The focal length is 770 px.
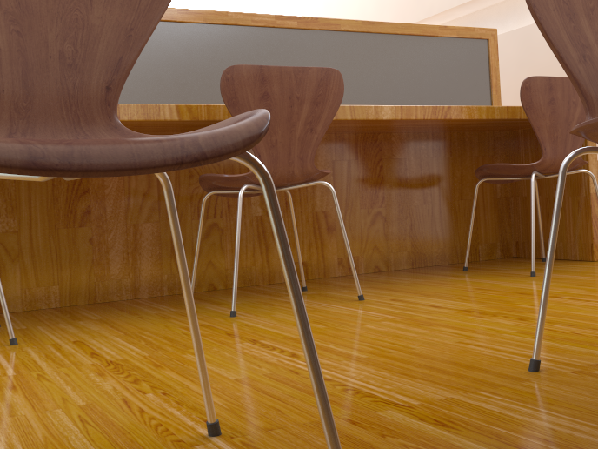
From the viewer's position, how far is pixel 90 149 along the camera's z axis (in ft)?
2.02

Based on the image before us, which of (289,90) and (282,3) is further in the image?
(282,3)

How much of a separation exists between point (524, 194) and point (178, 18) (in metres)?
1.64

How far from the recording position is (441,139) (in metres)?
3.24

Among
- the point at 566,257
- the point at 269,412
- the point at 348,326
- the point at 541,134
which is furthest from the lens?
the point at 566,257

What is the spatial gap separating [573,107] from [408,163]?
0.70 metres

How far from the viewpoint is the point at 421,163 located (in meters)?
3.20

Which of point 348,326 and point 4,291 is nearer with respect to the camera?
point 348,326

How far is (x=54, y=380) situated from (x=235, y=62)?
5.62ft

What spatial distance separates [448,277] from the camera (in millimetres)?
2770

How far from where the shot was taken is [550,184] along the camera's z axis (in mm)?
3191

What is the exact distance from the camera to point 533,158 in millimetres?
3269

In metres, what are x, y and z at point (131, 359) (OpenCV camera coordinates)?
(-0.34, 0.27, 1.57)

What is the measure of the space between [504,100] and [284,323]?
9.83ft

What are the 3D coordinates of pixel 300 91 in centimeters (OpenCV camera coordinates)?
(0, -38, 218)

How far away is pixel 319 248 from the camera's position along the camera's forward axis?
2975mm

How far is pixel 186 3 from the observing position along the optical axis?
9.56 meters

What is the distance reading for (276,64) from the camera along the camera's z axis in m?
2.94

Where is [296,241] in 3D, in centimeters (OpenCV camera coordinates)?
(-1, 6, 256)

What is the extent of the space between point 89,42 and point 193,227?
1841mm

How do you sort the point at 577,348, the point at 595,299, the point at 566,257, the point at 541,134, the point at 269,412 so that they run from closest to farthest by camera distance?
the point at 269,412, the point at 577,348, the point at 595,299, the point at 541,134, the point at 566,257

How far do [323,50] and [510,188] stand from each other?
1.06 meters

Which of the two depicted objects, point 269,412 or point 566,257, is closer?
point 269,412
